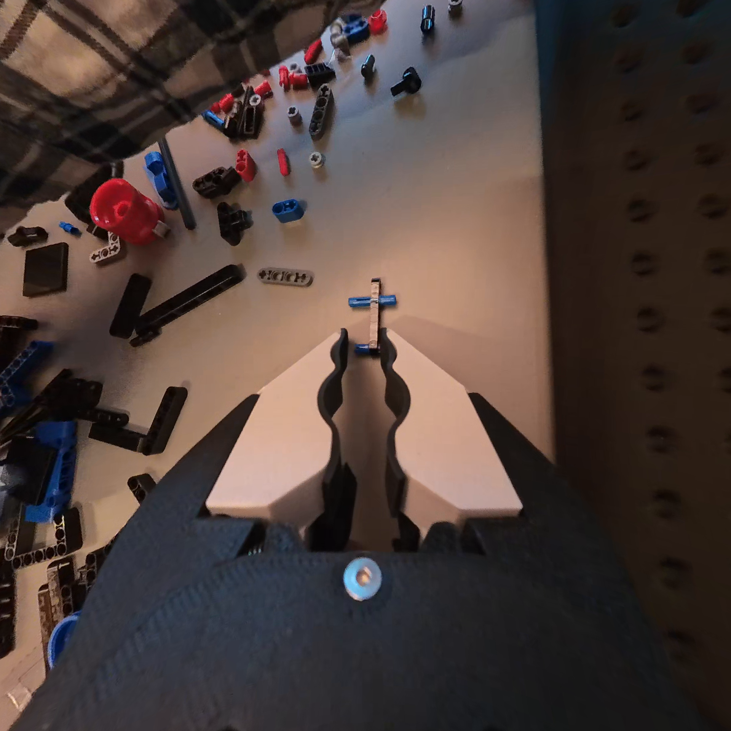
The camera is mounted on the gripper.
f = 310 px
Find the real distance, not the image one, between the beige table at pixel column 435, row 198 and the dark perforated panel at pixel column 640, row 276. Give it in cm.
9.6
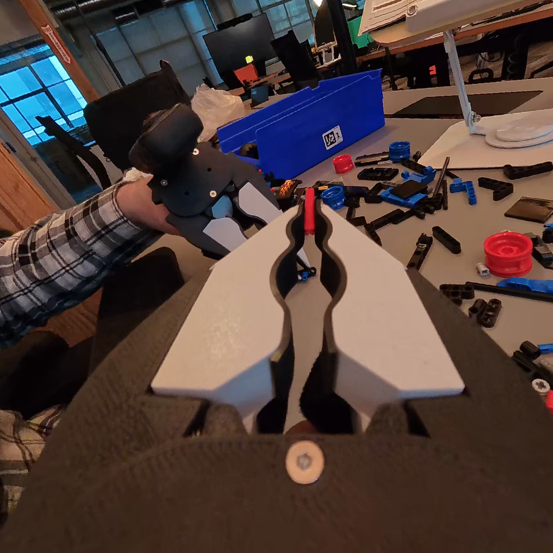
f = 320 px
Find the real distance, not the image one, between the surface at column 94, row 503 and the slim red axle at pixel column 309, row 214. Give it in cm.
10.4
